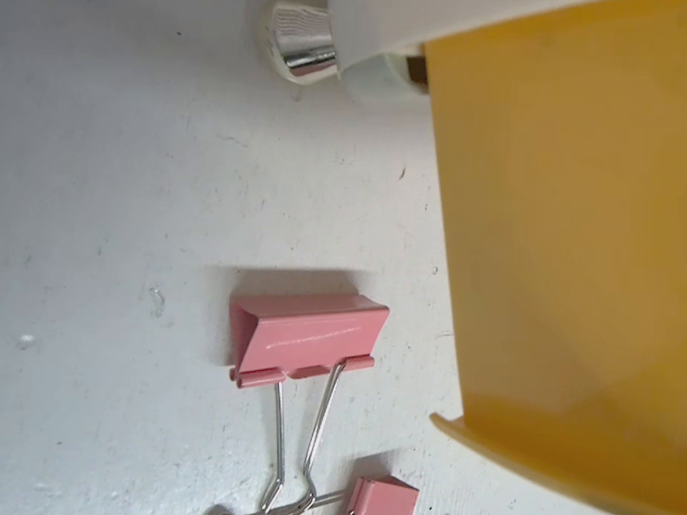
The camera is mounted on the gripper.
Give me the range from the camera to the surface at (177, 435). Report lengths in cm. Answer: About 19.1 cm.
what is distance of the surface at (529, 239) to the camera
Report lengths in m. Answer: About 0.082 m.
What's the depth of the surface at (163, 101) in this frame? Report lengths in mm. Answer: About 176 mm.
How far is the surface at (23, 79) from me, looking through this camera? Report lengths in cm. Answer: About 16.0 cm.
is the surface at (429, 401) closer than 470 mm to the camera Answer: Yes.
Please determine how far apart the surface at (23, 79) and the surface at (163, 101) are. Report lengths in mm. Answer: About 29 mm.
